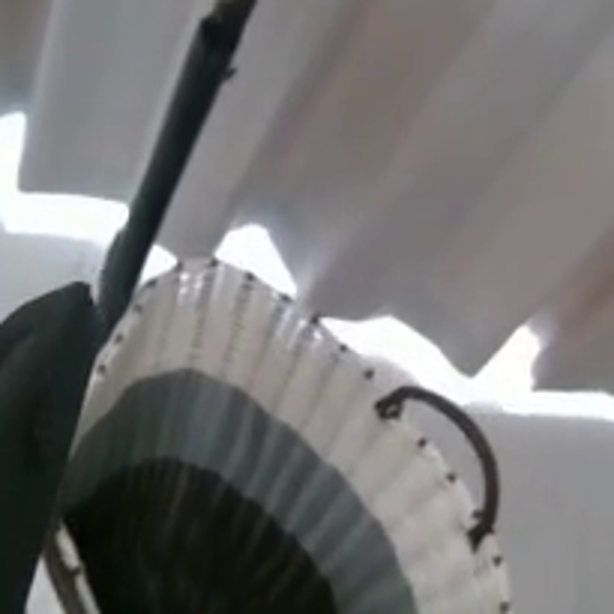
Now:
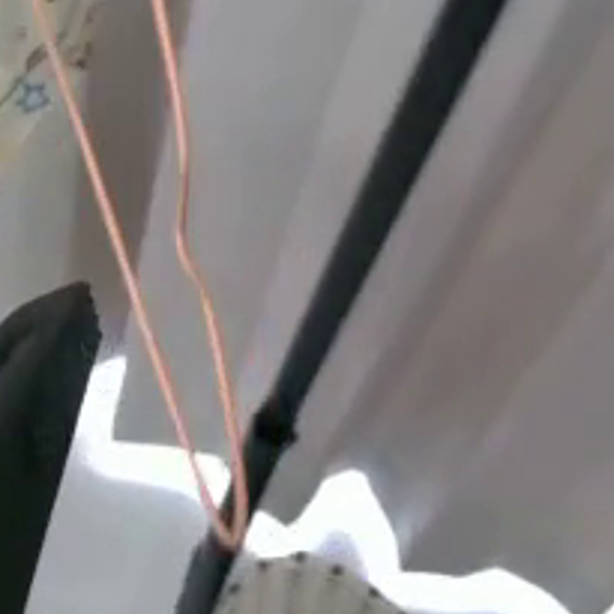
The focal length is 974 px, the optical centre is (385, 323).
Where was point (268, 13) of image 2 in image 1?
out of view
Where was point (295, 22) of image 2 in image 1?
out of view
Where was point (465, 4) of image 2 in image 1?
out of view
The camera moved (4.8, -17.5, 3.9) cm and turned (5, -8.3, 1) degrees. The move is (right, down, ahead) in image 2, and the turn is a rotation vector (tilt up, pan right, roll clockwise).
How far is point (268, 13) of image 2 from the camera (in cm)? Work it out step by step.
Match in image 1: out of view, so can't triangulate
Depth ≈ 82.1 cm
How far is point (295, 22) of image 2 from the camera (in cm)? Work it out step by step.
Match in image 1: out of view, so can't triangulate
Depth ≈ 82.2 cm
